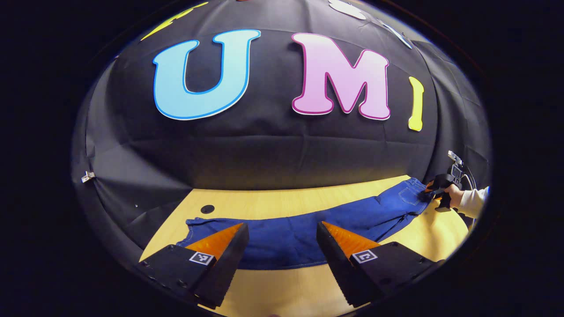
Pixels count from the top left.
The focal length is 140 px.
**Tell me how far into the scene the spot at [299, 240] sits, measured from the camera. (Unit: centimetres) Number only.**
33.0

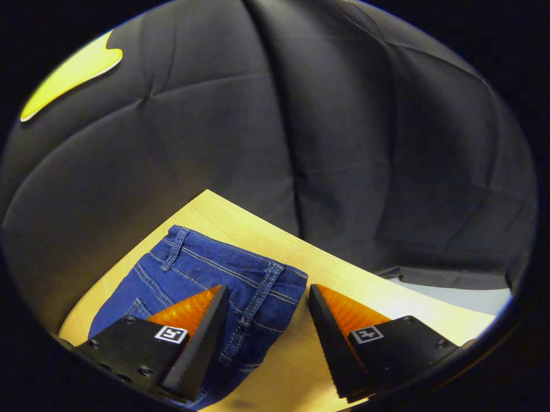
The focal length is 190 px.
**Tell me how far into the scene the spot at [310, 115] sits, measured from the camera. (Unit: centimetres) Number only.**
42.0

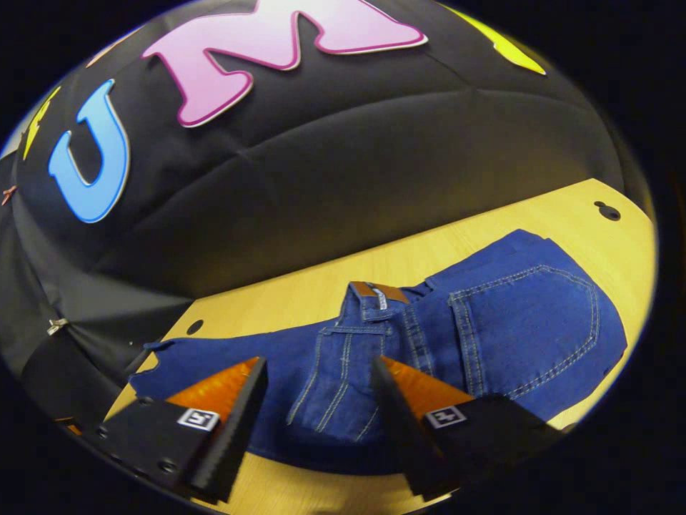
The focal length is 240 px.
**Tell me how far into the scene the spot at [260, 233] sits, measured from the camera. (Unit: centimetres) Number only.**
32.0

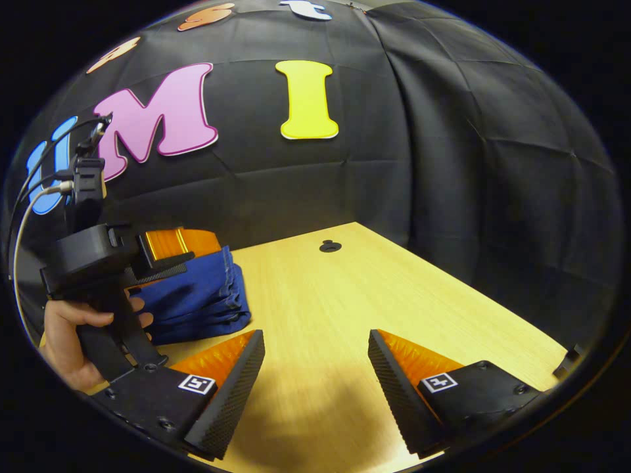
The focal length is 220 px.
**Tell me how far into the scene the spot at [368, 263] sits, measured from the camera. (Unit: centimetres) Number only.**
41.4

